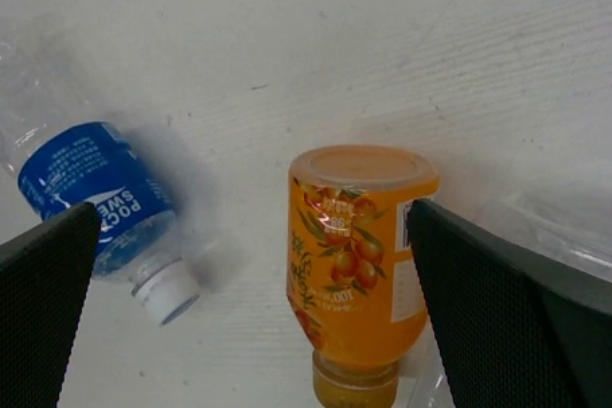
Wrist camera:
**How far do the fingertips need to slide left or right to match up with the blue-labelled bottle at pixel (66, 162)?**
In the left-right direction, the blue-labelled bottle at pixel (66, 162) is displaced from the claw by 10.1 centimeters to the left.

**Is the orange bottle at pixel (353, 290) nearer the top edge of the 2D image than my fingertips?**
No.

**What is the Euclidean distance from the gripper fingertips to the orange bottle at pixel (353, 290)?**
The orange bottle at pixel (353, 290) lies roughly 7.9 centimeters from the fingertips.

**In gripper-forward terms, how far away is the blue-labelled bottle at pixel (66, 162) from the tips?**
The along-axis distance from the fingertips to the blue-labelled bottle at pixel (66, 162) works out to 8.8 centimeters.

